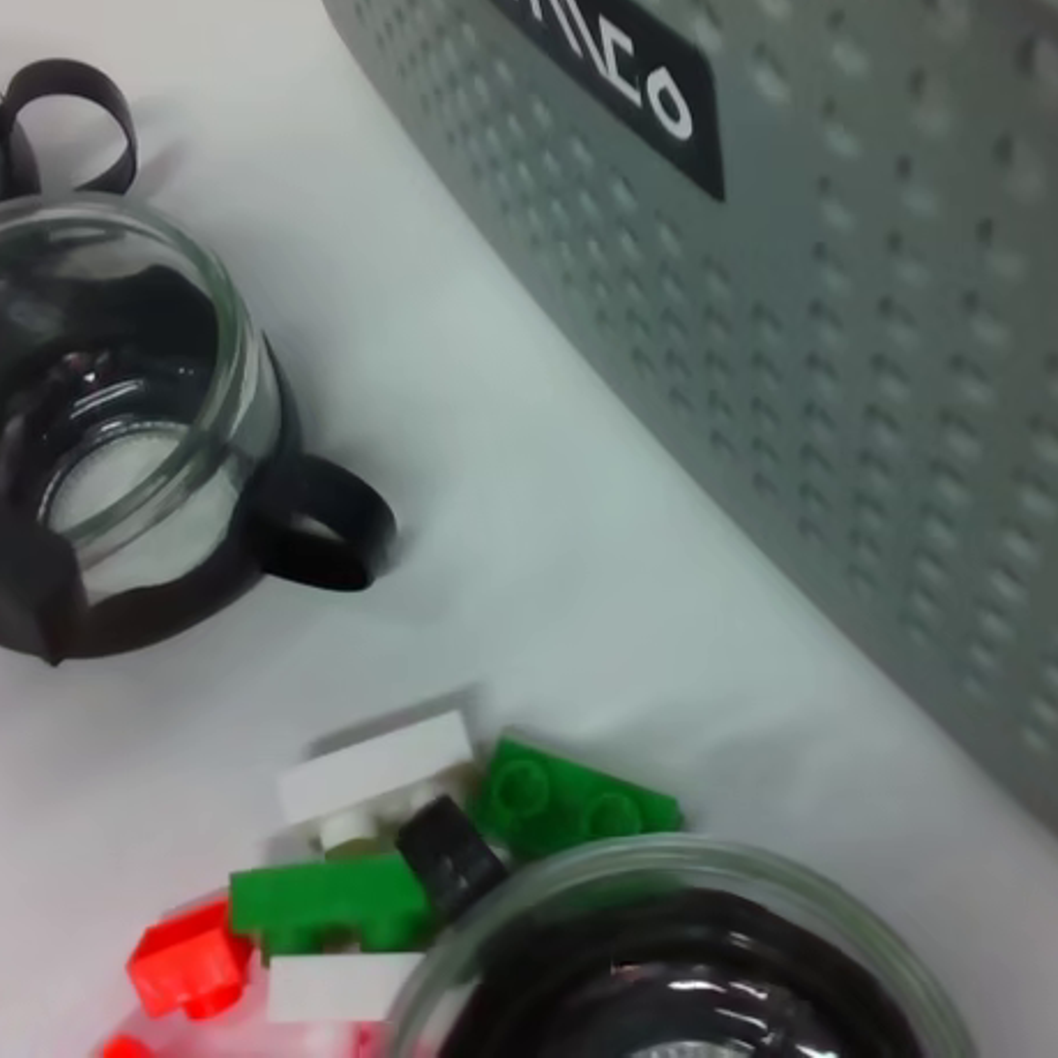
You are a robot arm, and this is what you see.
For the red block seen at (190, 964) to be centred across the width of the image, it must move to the right.
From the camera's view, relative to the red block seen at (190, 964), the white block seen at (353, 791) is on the right.
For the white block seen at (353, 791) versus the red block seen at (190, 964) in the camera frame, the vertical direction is up.
